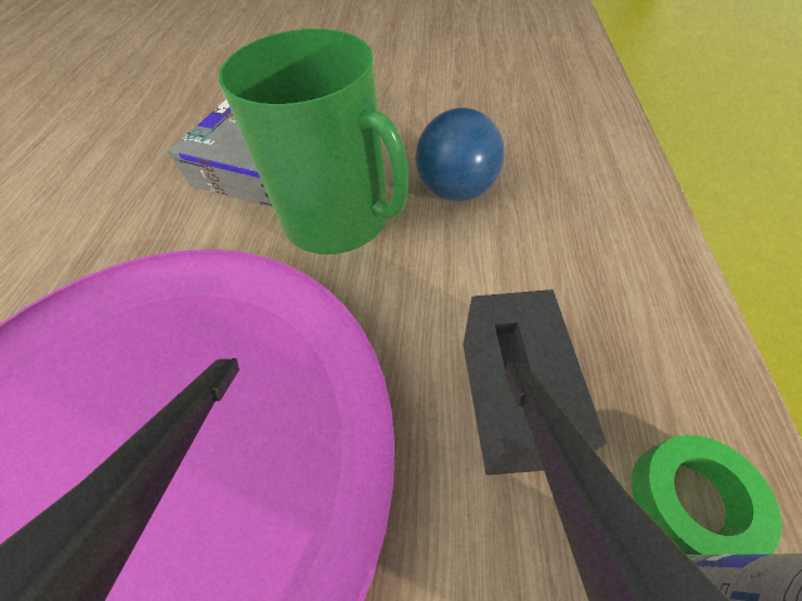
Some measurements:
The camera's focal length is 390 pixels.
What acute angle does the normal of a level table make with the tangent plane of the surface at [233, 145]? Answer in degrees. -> 90°
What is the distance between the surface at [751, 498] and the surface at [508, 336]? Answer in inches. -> 5 inches
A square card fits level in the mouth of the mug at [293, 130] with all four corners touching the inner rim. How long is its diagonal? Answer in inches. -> 3 inches
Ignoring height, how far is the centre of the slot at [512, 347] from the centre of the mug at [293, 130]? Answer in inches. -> 7 inches
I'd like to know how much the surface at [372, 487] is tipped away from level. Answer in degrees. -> 29°
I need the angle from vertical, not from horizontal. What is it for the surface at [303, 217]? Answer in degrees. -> 0°
